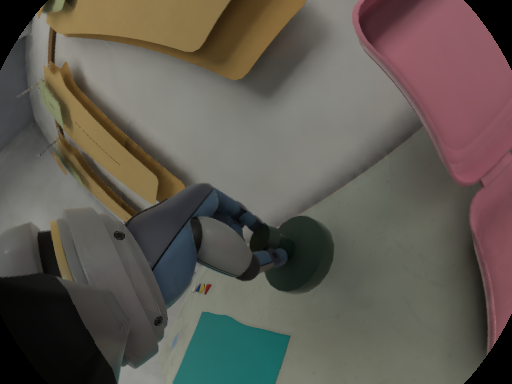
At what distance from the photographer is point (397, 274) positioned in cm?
10.8

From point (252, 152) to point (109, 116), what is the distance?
435 millimetres

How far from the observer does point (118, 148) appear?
0.976ft

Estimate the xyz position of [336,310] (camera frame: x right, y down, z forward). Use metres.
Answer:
(0.088, 0.130, 0.141)

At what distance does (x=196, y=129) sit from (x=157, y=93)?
117 mm

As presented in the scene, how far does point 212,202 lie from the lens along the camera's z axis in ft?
0.338

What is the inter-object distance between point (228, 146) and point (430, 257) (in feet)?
1.097

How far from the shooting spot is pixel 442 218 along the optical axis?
0.089 metres

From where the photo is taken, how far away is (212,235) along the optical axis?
7.7 centimetres

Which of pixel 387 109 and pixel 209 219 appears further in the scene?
pixel 387 109

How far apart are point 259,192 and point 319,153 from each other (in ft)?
0.509

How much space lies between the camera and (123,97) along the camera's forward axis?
0.275 meters

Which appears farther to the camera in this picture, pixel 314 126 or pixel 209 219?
pixel 314 126

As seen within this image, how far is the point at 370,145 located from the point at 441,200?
0.503ft

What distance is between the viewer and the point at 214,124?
282 millimetres

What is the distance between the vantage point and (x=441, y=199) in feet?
0.319

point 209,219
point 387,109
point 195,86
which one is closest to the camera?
point 209,219

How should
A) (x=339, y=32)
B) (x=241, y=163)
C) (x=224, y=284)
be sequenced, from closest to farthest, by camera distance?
(x=339, y=32) < (x=241, y=163) < (x=224, y=284)

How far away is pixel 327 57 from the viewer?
16.2 centimetres

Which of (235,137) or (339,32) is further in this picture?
(235,137)

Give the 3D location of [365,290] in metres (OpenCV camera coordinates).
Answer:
(0.112, 0.101, 0.129)

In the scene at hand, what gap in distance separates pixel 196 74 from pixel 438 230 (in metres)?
0.375

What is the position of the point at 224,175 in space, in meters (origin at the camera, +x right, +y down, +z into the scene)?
(-0.068, -0.035, 0.361)
